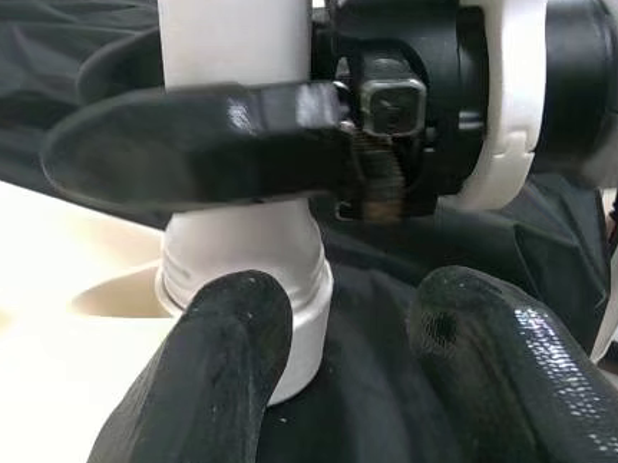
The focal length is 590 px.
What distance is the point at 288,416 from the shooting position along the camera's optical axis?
180mm

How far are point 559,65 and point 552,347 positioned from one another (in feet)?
0.307

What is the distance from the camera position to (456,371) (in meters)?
0.080

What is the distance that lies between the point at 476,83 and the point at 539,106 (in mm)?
15

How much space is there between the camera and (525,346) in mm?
67

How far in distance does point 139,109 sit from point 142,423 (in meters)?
0.079

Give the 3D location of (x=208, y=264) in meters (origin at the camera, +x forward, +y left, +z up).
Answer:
(0.158, 0.027, -0.009)

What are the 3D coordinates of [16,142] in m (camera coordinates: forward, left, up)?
(0.317, 0.161, 0.049)

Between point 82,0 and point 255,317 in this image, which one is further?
point 82,0

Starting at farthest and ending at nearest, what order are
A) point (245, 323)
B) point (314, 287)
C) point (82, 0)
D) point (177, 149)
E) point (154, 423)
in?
point (82, 0) → point (314, 287) → point (177, 149) → point (245, 323) → point (154, 423)

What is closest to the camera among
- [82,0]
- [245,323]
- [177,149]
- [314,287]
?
[245,323]

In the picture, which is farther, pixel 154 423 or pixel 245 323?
pixel 245 323

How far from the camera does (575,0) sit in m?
0.142

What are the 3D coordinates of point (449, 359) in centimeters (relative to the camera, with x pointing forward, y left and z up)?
(8.3, -2.0, -1.9)

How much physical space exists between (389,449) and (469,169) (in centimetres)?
8.9

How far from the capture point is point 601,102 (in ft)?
0.466

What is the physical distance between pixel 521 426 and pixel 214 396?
1.29 inches

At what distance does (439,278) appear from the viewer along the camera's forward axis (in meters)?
0.093

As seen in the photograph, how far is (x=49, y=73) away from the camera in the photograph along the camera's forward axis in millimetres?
399

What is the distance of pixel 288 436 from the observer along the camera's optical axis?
0.173 metres

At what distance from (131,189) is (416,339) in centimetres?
6.9

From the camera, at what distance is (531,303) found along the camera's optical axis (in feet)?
0.247

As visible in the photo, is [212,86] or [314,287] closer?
[212,86]
